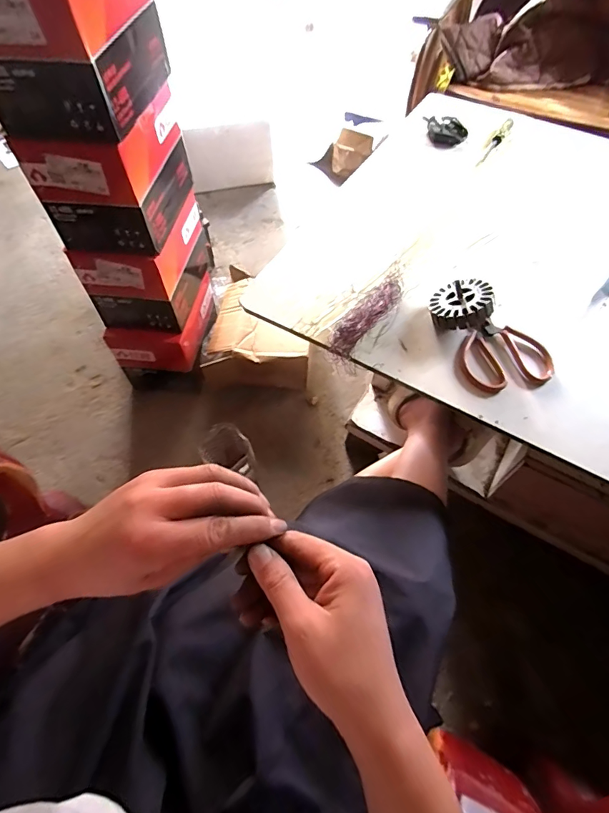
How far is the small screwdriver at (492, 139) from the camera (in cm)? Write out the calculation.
Edges: (512, 118), (476, 163)
Actual size parallel to the image plane ≈ 11.6 cm
Apparent size = √((512 - 476)² + (163 - 118)²) = 58 px
Focal length ≈ 430 px
Depth = focal length · actual size / apparent size = 430 · 11.6 / 58 = 86.0 cm
